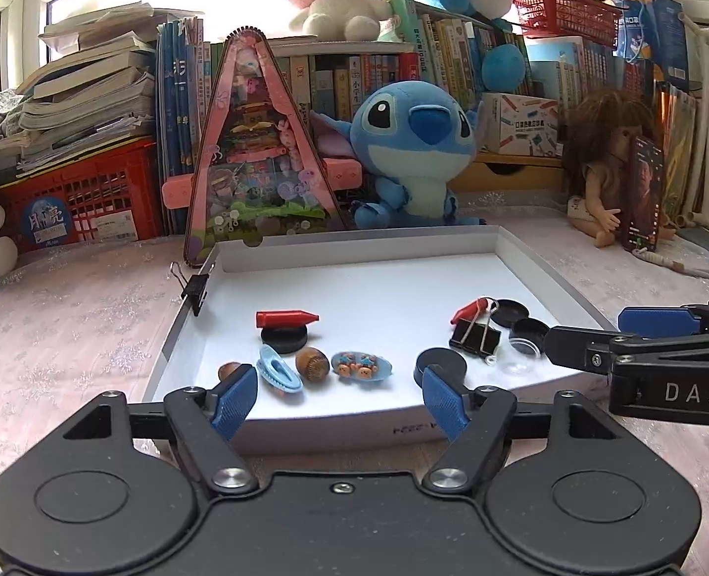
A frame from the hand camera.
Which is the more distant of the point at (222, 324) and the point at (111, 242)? the point at (111, 242)
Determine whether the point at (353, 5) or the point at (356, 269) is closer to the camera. the point at (356, 269)
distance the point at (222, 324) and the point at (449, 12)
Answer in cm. 54.5 cm
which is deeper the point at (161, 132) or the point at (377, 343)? the point at (161, 132)
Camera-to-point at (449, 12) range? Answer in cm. 44.1 cm
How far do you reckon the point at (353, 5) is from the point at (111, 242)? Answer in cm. 48.2 cm
